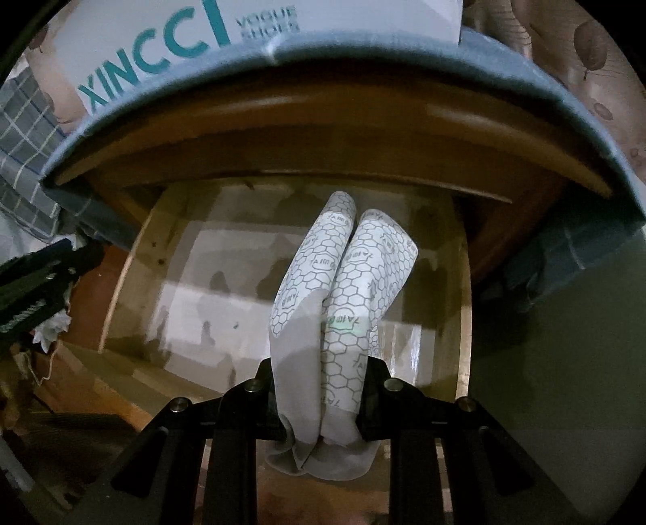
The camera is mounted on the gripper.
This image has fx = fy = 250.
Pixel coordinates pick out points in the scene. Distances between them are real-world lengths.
How far apart, point to point, are the point at [195, 236] and the point at [240, 311]?
It comes to 5.5 in.
Can you tell me which is farther away, the point at [438, 151] or the point at [229, 176]?
Looks like the point at [229, 176].
From the camera's point of view, how much farther is the point at [512, 202] than the point at [285, 334]?
Depth difference is 1.8 in.
